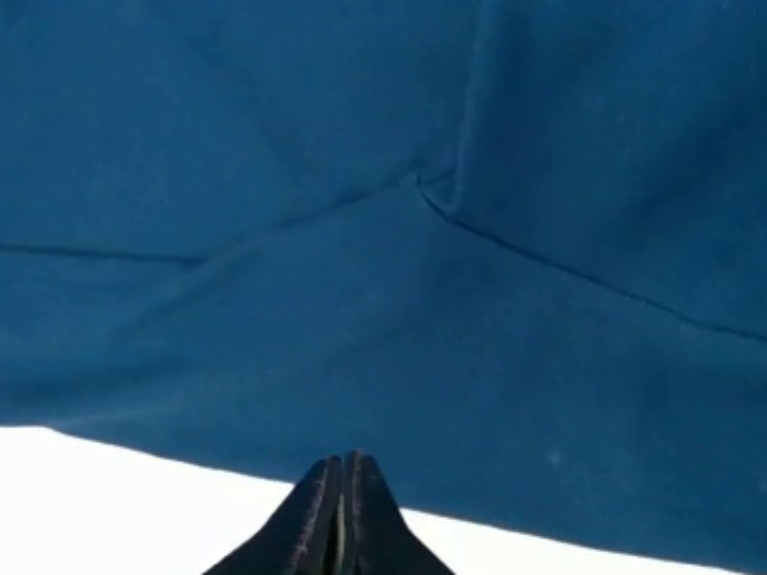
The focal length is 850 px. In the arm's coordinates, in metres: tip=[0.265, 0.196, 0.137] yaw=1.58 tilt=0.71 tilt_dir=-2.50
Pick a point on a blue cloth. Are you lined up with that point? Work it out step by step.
Blue cloth: pixel (599, 187)
Spot straight below the gripper: (527, 325)
Offset right in the image ≈ 0.017 m
Offset up in the image ≈ 0.040 m
Image right, in the arm's axes = (cos(yaw), sin(yaw)) = (cos(1.58), sin(1.58)) = (-0.009, 1.000)
Image up, in the arm's axes = (-sin(yaw), cos(yaw)) = (-1.000, -0.009)
Move = offset right × image right + offset up × image up = 0.017 × (-0.009, 1.000) + 0.040 × (-1.000, -0.009) = (-0.040, 0.017) m
Goal = tip + move = (0.265, 0.196) + (-0.040, 0.017) = (0.225, 0.213) m
Length of the move = √((-0.040)² + 0.017²) = 0.043 m
Lined up (within 0.02 m)? 0.043 ≥ 0.02, so no
